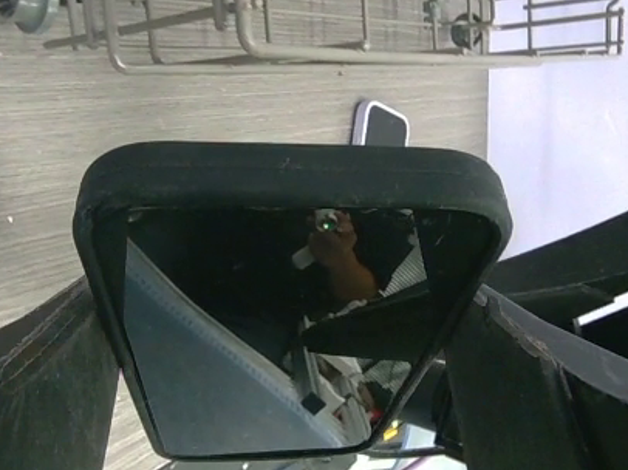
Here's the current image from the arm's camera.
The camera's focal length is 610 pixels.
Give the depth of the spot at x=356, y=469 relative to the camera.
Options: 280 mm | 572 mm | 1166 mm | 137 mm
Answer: 572 mm
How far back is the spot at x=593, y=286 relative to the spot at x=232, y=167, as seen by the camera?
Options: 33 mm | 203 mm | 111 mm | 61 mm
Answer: 111 mm
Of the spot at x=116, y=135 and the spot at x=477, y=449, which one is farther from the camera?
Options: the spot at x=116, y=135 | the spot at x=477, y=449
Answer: the spot at x=116, y=135
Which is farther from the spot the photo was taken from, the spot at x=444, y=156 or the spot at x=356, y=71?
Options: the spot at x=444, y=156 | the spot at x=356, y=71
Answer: the spot at x=356, y=71
